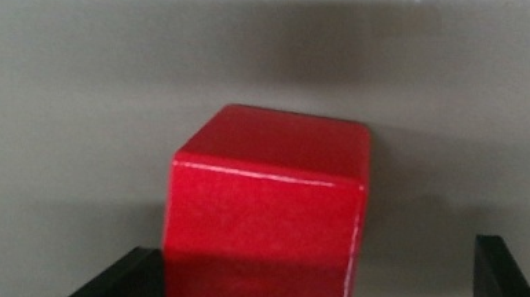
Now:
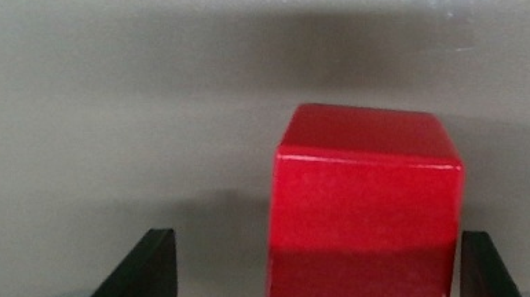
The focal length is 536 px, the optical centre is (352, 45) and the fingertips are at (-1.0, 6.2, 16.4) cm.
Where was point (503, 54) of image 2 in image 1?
[472, 44]
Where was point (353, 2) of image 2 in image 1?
out of view
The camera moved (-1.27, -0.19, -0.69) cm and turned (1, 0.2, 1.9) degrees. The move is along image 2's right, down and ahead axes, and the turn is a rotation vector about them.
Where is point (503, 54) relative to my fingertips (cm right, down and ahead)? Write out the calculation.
In image 1: (472, 44)
Lens distortion: small
Corrected for the turn = (472, 44) rotated by (-1, -0.2, -1.9) degrees = (470, 49)
Shift in x = 470 - 503 = -33 px
Pixels from centre = 470 - 352 = 118 px
Depth = (focal length * move right - pixels from centre * move ahead) / shift = (536 * (-1.27) - 118 * (-0.69)) / (-33) = (-680.72 - (-81.42)) / (-33) = -599.3 / (-33) = 18.2 cm
Right of the camera = (x - centre x) * depth / focal length = (503 - 352) * 18.2 / 536 = 5.1 cm
Down from the camera = (y - centre y) * depth / focal length = (54 - 45) * 18.2 / 536 = 0.3 cm
From the fingertips = (right, down, depth) - fingertips = (5.1, 0.3, 18.2) - (-1.0, 6.2, 16.4) = (6.1, -5.9, 1.8) cm
Between the fingers? no
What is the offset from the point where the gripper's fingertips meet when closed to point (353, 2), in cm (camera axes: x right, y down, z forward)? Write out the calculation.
In image 1: out of view, so can't triangulate
Depth: about 17.9 cm
Right of the camera = (x - centre x) * depth / focal length = (353 - 352) * 17.9 / 536 = 0.0 cm
Down from the camera = (y - centre y) * depth / focal length = (2 - 45) * 17.9 / 536 = -1.4 cm
From the fingertips = (right, down, depth) - fingertips = (0.0, -1.4, 17.9) - (-1.0, 6.2, 16.4) = (1.0, -7.6, 1.5) cm
Between the fingers? no
